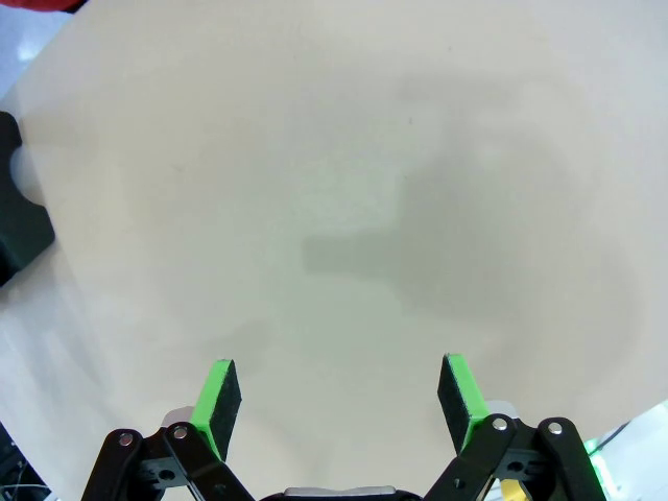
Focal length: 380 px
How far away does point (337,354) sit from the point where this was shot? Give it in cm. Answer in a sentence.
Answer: Looking through the camera, point (337,354) is about 29.9 cm away.
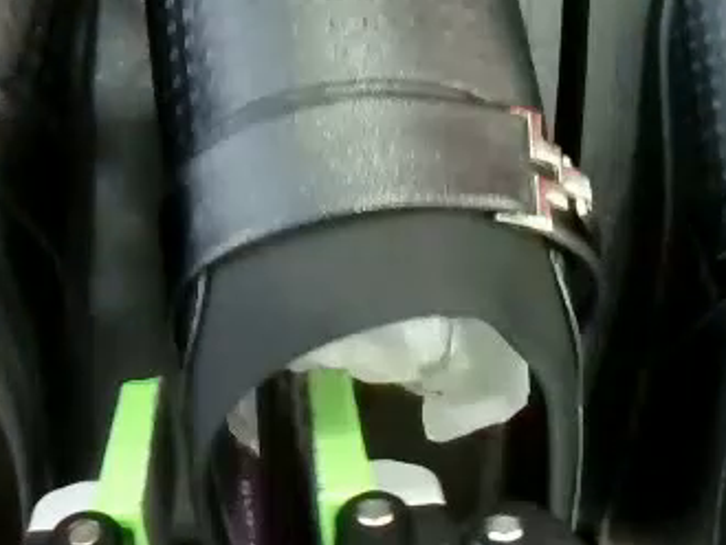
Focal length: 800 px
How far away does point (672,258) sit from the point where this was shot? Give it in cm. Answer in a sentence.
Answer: Looking through the camera, point (672,258) is about 20.3 cm away.
